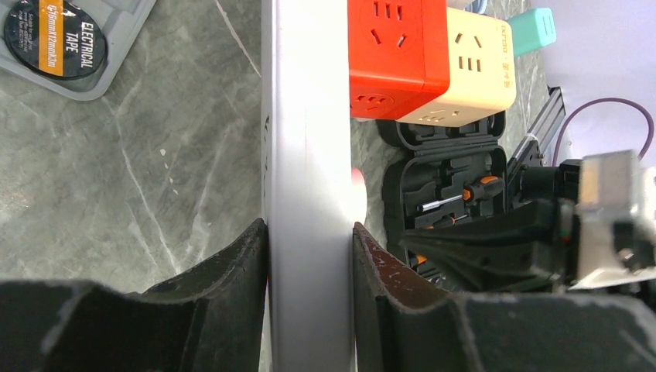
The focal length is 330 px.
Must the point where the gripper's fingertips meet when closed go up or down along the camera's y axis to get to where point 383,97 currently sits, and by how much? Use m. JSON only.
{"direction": "up", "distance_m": 0.063}

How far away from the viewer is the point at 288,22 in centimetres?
12.5

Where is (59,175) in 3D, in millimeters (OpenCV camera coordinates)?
(-162, -8, 200)

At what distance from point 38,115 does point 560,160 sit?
90.1 cm

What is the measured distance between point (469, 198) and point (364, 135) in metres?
0.188

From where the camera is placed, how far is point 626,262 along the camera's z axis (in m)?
0.178

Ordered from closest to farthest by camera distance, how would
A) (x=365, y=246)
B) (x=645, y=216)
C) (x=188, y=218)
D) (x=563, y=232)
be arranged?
(x=365, y=246) → (x=645, y=216) → (x=563, y=232) → (x=188, y=218)

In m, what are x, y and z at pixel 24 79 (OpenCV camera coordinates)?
(-0.173, -0.062, 0.189)

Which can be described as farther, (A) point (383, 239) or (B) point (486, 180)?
(B) point (486, 180)

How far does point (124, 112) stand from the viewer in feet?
0.723

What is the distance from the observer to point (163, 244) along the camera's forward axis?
0.239 m

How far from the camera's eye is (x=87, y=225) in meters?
0.210

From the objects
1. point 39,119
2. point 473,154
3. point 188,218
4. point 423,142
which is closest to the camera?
point 39,119

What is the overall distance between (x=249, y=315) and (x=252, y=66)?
231 millimetres

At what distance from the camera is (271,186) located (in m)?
0.120

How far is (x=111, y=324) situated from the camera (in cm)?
3.9

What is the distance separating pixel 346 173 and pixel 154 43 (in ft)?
0.624

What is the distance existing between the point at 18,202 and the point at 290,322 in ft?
0.607

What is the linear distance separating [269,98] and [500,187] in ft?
1.461

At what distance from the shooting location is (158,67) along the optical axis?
0.232 m

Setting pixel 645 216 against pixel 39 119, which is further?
pixel 39 119

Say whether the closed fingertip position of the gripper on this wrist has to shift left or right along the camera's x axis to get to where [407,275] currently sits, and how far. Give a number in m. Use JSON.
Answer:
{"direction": "right", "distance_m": 0.027}

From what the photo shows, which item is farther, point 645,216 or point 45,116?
point 45,116

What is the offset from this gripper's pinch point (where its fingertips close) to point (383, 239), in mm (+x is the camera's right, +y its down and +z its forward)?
(71, 42, 238)

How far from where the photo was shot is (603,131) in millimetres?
726

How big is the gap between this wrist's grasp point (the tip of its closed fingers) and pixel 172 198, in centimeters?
14.1

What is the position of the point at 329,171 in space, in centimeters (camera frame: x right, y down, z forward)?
(0.1, -0.6, 12.3)
